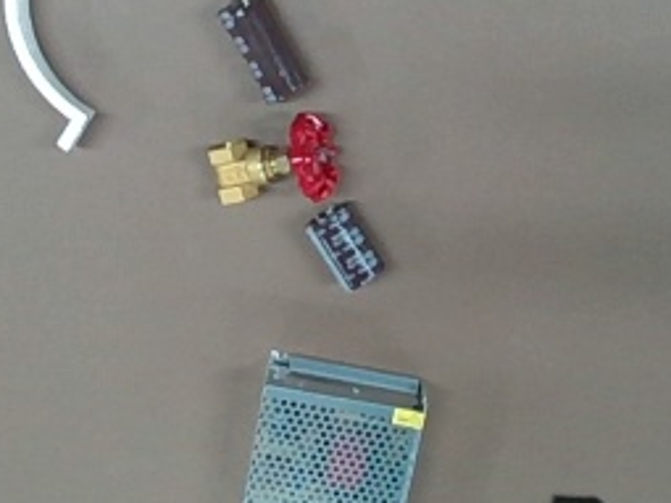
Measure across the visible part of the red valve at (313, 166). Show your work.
Real size ≈ 5.1 cm
Edges: (307, 111), (317, 200)
Size in pixels = √((317 - 307)² + (200 - 111)²) = 90 px
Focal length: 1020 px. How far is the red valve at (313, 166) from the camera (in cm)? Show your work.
Depth = focal length · real size / size in pixels = 1020 · 5.1 / 90 = 57.8 cm
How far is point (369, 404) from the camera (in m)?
0.615
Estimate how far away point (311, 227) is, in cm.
60.8
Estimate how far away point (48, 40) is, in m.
0.614
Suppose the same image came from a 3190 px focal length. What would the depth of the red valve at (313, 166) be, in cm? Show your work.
Depth = focal length · real size / size in pixels = 3190 · 5.1 / 90 = 180.8 cm
